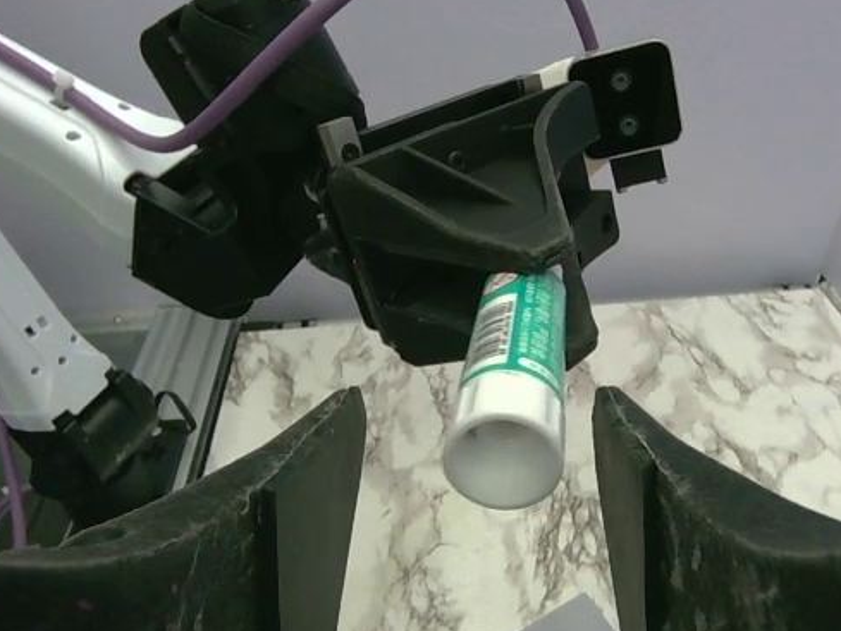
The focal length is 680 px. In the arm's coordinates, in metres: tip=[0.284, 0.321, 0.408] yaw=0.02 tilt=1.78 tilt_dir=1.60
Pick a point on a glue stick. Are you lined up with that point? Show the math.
Glue stick: at (504, 446)
Spot straight below the gripper: (477, 402)
Error right in the picture ≈ 0.005 m
Error up in the picture ≈ -0.034 m
Picture right, in the arm's axes = (cos(yaw), sin(yaw)) = (cos(0.02), sin(0.02)) = (1.000, 0.020)
Picture up, in the arm's axes = (-sin(yaw), cos(yaw)) = (-0.020, 1.000)
Move = error right × picture right + error up × picture up = 0.005 × (1.000, 0.020) + (-0.034) × (-0.020, 1.000) = (0.006, -0.034) m
Goal = tip + move = (0.284, 0.321) + (0.006, -0.034) = (0.290, 0.287) m
Distance to move = √(0.006² + (-0.034)²) = 0.035 m
Lined up (within 0.02 m)? 0.035 ≥ 0.02, so no
